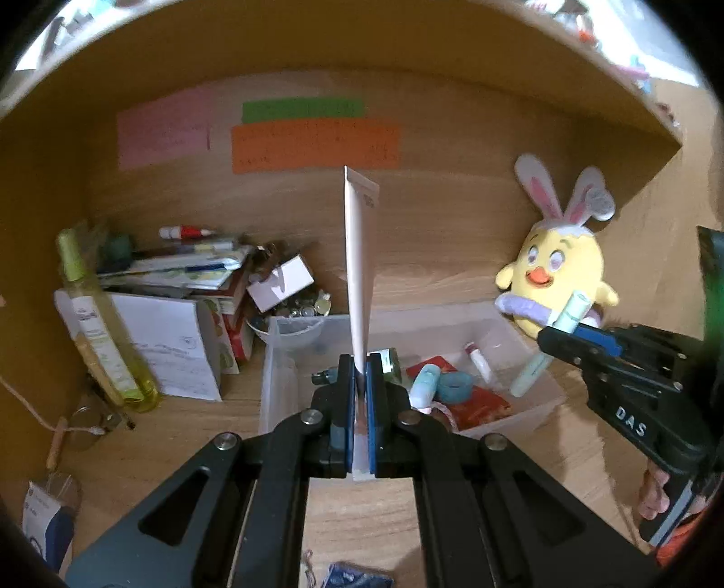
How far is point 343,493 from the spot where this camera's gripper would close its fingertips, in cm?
15.3

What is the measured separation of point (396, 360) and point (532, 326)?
21.2 cm

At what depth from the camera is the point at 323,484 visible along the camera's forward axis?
20.2 cm

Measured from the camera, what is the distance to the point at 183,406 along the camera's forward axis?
0.25m

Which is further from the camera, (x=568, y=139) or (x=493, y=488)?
(x=568, y=139)

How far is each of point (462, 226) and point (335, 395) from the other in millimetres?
354

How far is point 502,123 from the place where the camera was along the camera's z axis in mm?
300

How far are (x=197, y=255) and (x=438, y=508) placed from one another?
299 millimetres

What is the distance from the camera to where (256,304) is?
309 mm

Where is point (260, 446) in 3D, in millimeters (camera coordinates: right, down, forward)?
(-30, 45, 70)

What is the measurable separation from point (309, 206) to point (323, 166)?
5.4cm

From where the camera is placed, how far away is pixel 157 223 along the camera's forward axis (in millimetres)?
296

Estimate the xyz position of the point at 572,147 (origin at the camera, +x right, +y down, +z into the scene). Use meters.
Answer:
(0.357, -0.247, 0.318)

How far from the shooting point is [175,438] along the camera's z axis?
0.711 feet

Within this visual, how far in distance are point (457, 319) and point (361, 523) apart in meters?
0.23

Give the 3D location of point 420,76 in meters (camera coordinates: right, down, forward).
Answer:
(0.073, -0.268, 0.260)

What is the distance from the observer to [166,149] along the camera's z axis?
0.25 metres

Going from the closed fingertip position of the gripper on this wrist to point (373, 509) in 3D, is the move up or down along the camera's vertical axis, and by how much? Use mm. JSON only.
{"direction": "down", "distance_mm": 146}

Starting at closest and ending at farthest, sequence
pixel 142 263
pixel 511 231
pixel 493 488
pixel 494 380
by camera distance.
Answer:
pixel 493 488
pixel 142 263
pixel 494 380
pixel 511 231

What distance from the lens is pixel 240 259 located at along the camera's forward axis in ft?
0.83

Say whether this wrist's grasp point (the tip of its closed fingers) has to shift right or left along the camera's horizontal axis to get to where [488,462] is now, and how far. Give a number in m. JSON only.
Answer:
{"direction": "right", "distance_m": 0.034}

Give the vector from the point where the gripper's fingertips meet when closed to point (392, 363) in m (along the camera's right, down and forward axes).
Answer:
(0.031, 0.033, 0.137)

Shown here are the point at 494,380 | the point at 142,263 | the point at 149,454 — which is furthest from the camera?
the point at 494,380

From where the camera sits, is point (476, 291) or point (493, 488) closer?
point (493, 488)

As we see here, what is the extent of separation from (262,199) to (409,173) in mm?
188

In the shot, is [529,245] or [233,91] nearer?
[233,91]

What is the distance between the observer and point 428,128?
0.30 m
